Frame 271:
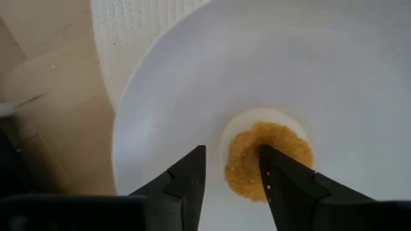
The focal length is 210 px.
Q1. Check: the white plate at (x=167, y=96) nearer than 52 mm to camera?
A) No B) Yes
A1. A

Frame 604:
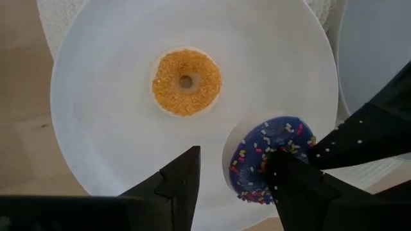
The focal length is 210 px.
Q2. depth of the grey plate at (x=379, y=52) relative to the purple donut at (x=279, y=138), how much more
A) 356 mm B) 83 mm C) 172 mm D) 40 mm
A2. B

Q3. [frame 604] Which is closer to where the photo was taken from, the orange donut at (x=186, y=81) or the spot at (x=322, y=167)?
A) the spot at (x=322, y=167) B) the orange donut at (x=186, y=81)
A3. A

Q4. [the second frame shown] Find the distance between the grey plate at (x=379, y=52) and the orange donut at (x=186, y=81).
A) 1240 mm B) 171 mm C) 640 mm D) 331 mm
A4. B

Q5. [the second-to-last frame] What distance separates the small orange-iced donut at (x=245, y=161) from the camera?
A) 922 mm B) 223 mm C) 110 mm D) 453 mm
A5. C

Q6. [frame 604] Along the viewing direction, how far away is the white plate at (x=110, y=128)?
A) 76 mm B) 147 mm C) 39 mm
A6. B

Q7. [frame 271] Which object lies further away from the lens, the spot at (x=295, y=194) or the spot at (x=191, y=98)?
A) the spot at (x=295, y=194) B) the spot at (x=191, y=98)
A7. B

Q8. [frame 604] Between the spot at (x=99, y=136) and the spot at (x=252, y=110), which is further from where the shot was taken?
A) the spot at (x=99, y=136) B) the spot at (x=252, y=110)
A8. B

